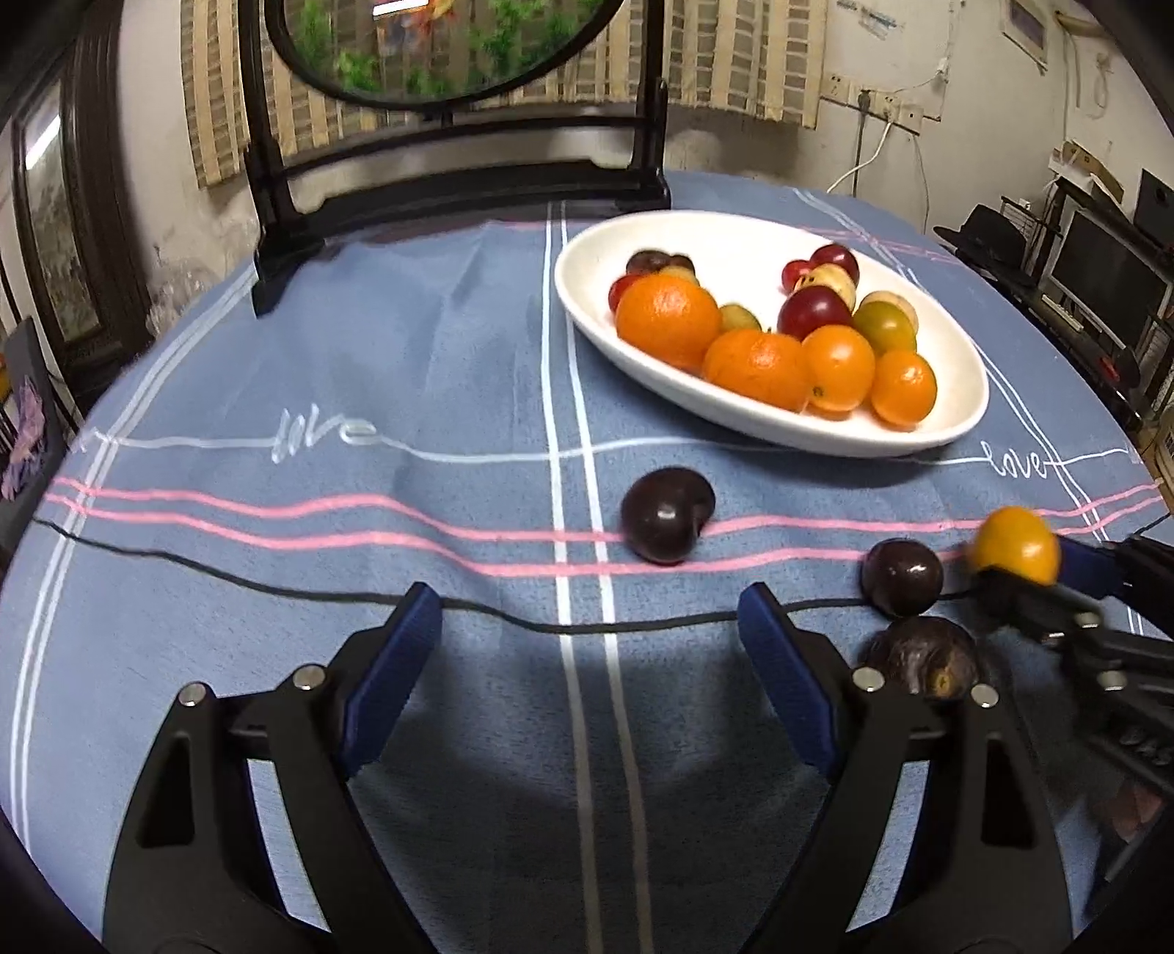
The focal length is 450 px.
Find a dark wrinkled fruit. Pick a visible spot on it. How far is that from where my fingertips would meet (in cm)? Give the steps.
Where the fingertips would meet: pixel (586, 583), depth ≈ 13.1 cm
Dark wrinkled fruit: pixel (666, 508), depth ≈ 13.5 cm
Ahead = object depth - fingertip depth = 13.5 - 13.1 = 0.4 cm
Right of the fingertips ≈ 2.4 cm
Down from the fingertips ≈ -2.2 cm
Distance = √(ahead² + right² + down²) = √(0.4² + 2.4² + (-2.2)²) = 3.3 cm
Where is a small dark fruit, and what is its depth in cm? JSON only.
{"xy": [650, 260], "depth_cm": 24.3}
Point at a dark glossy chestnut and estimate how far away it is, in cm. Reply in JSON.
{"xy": [923, 654], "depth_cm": 9.5}
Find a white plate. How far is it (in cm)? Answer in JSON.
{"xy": [739, 256], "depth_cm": 29.0}
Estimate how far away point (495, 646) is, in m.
0.119
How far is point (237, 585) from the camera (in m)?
0.127
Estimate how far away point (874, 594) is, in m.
0.122
